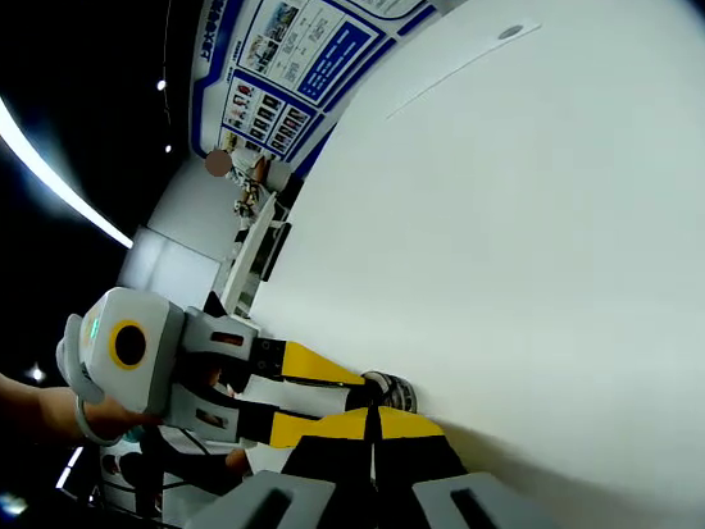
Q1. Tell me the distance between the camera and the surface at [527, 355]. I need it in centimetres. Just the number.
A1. 9.0

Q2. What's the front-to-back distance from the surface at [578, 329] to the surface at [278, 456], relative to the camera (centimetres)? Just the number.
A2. 15.3

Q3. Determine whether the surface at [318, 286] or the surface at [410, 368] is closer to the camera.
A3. surface at [410, 368]

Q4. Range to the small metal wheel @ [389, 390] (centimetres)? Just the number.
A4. 12.4

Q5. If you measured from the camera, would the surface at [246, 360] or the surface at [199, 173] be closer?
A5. surface at [246, 360]

